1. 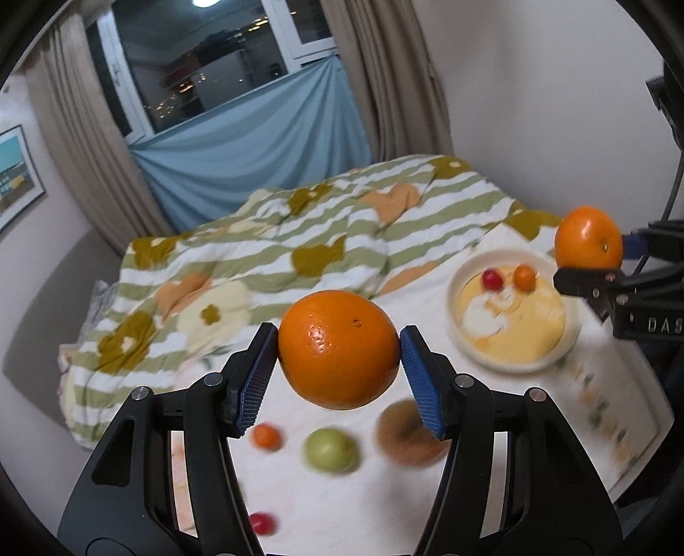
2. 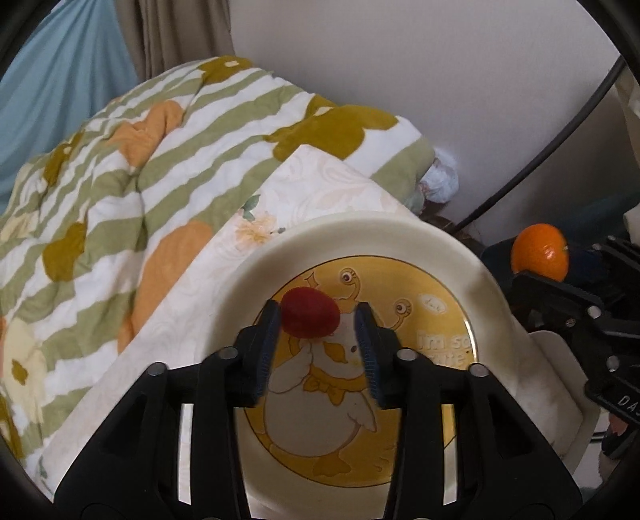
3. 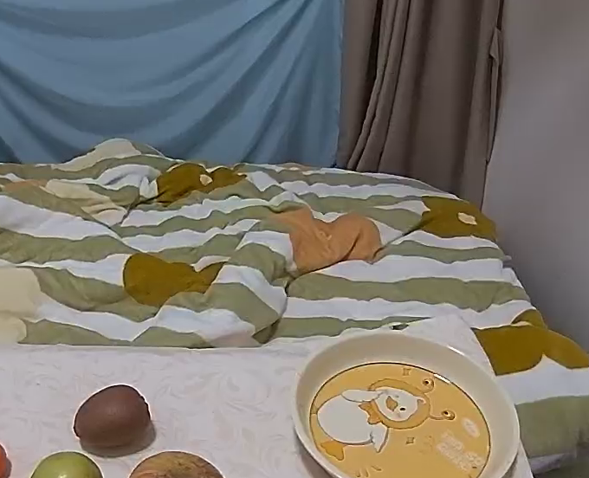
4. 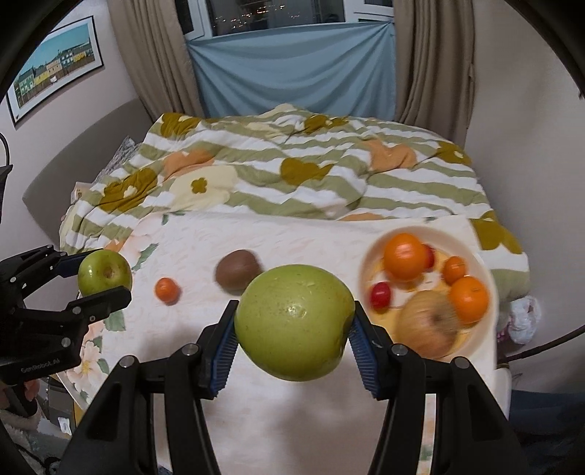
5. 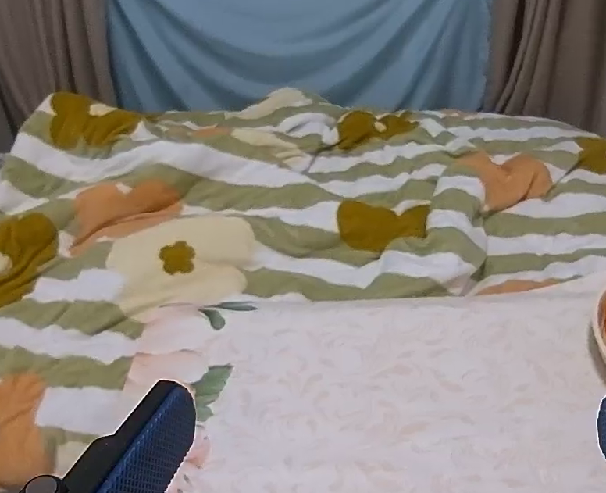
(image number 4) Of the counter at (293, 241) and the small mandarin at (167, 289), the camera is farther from the counter.
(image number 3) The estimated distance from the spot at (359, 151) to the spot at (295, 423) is 50.8 inches.
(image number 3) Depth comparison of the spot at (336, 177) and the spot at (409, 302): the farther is the spot at (336, 177).
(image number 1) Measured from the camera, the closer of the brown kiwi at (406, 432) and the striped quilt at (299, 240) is the brown kiwi.
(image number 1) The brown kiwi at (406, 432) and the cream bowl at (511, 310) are 8.5 inches apart.
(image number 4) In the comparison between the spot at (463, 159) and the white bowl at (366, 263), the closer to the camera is the white bowl at (366, 263).
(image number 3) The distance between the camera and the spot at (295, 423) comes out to 15.4 inches.
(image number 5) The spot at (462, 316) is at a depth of 18.2 inches.
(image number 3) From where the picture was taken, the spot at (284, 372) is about 19.3 inches away.
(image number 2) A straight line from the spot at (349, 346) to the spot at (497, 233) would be 27.3 inches long.
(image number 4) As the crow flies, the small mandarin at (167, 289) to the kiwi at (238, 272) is 4.3 inches.
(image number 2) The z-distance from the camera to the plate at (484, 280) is 5.4 inches.
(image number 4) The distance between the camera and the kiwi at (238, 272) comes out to 10.4 inches.
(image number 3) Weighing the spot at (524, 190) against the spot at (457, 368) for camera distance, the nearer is the spot at (457, 368).
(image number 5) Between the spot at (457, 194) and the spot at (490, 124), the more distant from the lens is the spot at (490, 124).
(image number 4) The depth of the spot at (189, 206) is 28.0 inches.
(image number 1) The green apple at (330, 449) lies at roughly 8.0 inches from the camera.
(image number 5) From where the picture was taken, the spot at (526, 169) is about 39.4 inches away.
